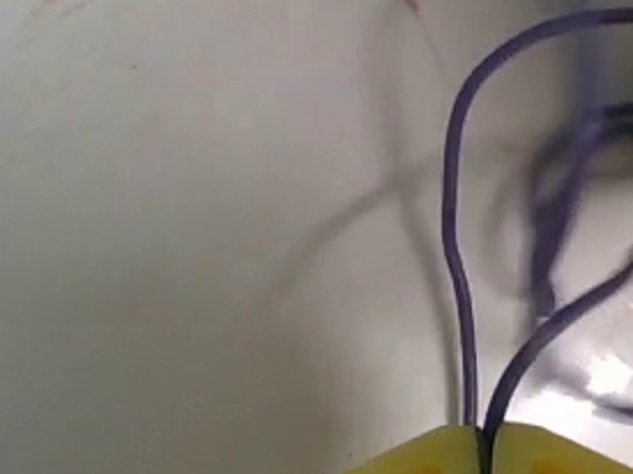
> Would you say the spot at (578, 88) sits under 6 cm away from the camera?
No
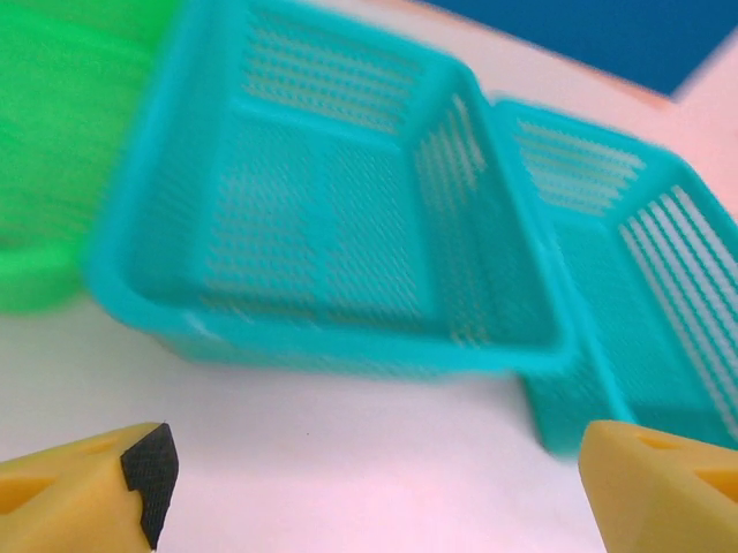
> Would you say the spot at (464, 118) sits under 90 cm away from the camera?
Yes
